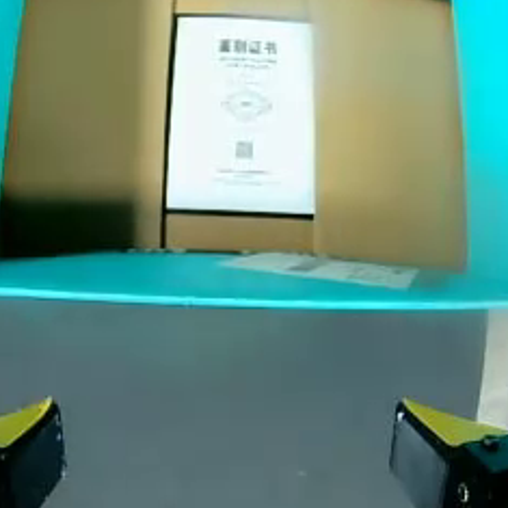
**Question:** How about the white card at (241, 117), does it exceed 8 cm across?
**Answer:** Yes

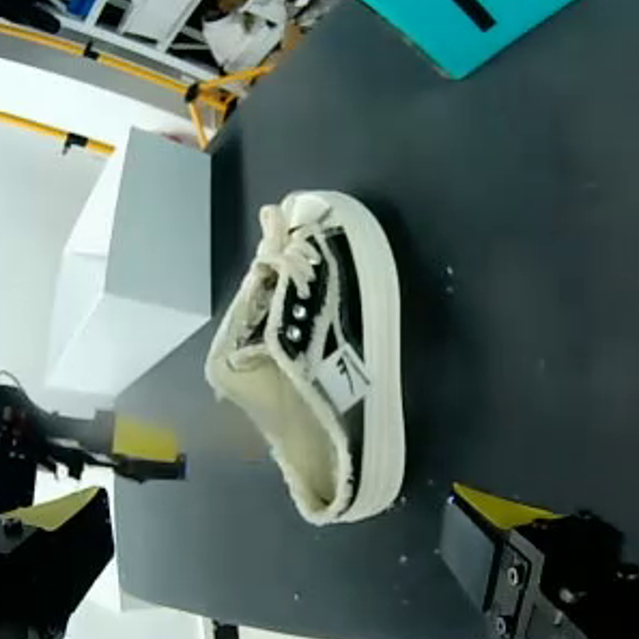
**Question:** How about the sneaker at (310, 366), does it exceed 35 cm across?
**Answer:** No

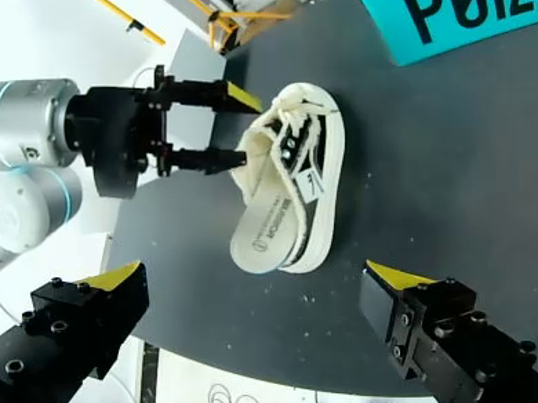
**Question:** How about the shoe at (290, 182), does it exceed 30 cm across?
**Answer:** No

